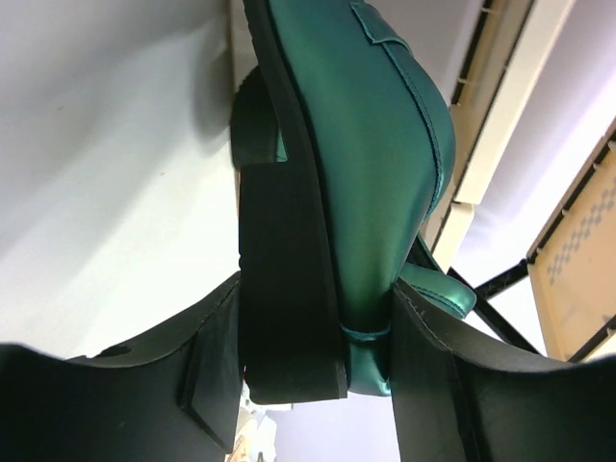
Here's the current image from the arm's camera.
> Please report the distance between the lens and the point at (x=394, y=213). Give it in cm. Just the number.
12
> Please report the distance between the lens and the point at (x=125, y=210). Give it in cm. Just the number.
22
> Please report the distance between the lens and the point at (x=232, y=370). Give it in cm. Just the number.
11
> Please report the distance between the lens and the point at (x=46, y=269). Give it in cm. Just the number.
18
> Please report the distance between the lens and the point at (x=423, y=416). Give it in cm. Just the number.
9
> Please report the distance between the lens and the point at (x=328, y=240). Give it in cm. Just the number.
12
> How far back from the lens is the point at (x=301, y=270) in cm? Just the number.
12
